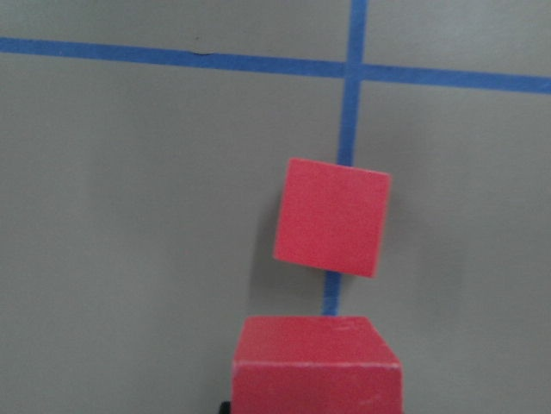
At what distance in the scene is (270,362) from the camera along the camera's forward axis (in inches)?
4.86

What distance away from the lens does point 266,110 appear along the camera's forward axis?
0.808 feet

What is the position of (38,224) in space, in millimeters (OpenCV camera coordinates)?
(-157, 13, 263)

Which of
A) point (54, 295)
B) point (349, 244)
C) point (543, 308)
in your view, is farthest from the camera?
point (54, 295)

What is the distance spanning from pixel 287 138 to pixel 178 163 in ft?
0.232

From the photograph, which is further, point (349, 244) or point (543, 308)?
point (543, 308)

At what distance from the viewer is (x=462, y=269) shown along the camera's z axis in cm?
23.3

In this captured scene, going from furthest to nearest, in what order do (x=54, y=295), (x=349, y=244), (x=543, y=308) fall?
(x=54, y=295) > (x=543, y=308) > (x=349, y=244)

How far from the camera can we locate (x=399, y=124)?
23.7 centimetres

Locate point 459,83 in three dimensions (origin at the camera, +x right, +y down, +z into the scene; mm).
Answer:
(108, -72, 234)

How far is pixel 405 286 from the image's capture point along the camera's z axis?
23.7 cm

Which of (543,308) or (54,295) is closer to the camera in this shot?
(543,308)

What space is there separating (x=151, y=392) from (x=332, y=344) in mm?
169

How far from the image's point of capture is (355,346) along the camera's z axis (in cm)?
13.5

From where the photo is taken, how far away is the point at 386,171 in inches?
9.37

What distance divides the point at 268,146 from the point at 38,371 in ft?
0.696

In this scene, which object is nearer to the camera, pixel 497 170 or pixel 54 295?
pixel 497 170

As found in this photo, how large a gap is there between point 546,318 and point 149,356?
240mm

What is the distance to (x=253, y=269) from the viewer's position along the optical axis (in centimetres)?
24.7

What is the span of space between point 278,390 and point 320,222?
8.9 centimetres

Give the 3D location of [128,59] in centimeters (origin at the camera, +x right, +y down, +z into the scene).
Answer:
(-9.5, -9.4, 25.6)

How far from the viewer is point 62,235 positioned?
10.27 inches

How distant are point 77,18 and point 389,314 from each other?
27.5cm
